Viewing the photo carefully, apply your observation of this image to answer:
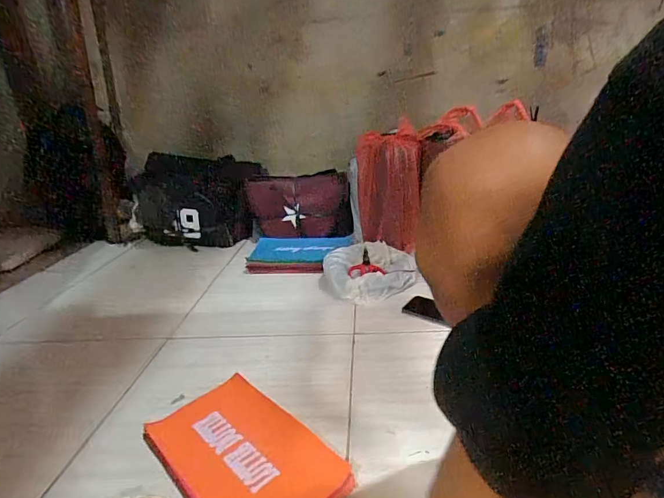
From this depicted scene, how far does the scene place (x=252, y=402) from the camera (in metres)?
0.660

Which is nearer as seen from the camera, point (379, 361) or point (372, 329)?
point (379, 361)

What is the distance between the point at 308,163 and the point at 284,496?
3.758ft

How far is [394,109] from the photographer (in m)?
1.256

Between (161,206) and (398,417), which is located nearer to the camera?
(398,417)

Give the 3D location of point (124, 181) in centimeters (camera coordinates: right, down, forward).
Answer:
(-69.2, -22.5, 142.4)

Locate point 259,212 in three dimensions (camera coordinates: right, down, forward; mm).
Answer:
(-253, -127, 1471)

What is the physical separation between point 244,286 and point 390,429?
0.655 m

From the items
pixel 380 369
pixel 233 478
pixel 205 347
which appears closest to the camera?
pixel 233 478

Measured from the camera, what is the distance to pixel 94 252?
142.1cm

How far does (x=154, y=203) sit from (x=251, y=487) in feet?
3.877

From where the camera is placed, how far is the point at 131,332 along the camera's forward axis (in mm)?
945

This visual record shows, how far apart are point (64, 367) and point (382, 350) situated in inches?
25.15

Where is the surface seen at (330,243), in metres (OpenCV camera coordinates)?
(0.000, -0.016, 1.304)

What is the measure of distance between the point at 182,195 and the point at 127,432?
3.094 feet

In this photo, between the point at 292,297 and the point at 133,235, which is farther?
the point at 133,235

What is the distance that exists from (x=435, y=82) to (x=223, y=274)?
857 millimetres

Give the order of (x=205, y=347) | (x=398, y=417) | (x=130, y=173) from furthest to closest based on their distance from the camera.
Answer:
(x=130, y=173) > (x=205, y=347) > (x=398, y=417)

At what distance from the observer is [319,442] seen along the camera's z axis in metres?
0.575

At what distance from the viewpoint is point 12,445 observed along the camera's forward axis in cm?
66.5

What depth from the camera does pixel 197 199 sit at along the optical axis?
1.459 meters

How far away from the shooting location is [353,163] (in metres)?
1.425

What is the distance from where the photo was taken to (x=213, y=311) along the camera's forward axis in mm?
986
